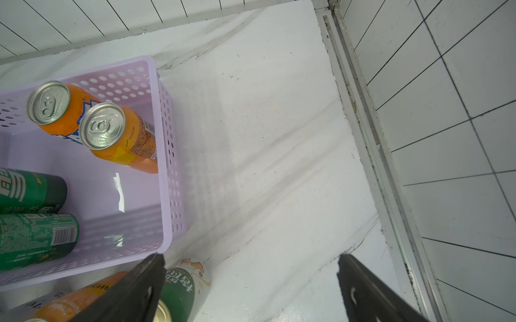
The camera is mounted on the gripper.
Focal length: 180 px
How far is it from the fingertips to the basket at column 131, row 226? Answer in a sentence.
=> The gap between the jaw tips and the basket is about 10.9 in.
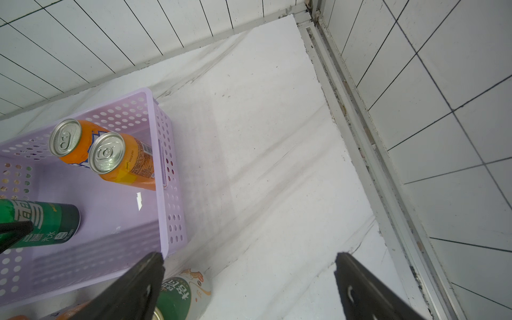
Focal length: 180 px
How far is it from the fingertips to the basket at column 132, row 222? Answer in a sentence.
=> The gap between the jaw tips and the basket is about 12.5 in.
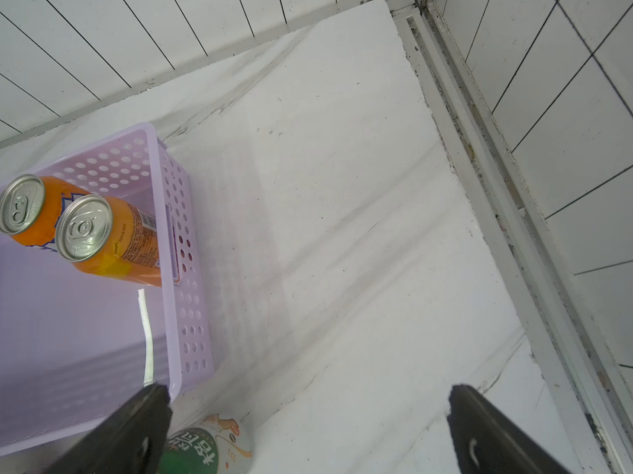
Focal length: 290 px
How far is it from the fingertips to the orange can at column 32, row 201? Answer in a sentence.
=> The gap between the jaw tips and the orange can at column 32, row 201 is about 12.0 in.
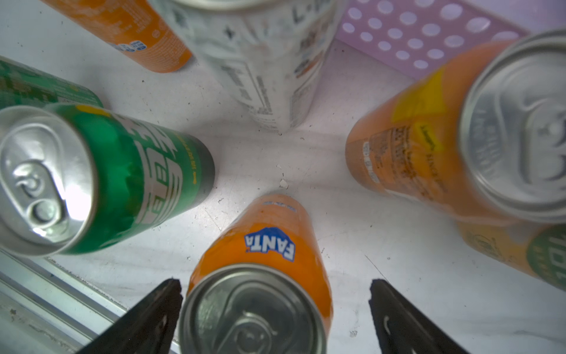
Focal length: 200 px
How far is it from the fingertips to the orange can at column 449, row 148? Answer in a sentence.
=> The gap between the jaw tips and the orange can at column 449, row 148 is about 3.5 in.
